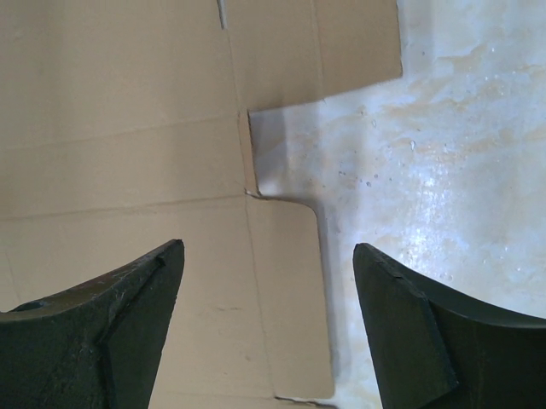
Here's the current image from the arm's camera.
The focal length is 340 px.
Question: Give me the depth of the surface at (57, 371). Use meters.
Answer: 0.063 meters

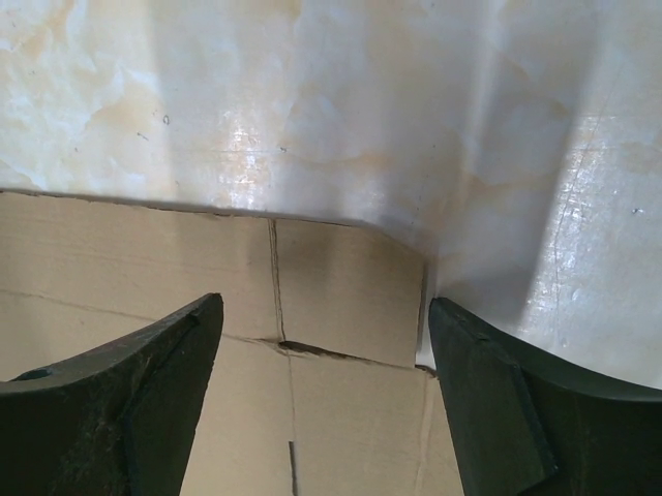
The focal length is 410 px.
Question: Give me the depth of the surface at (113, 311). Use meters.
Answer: 0.211 meters

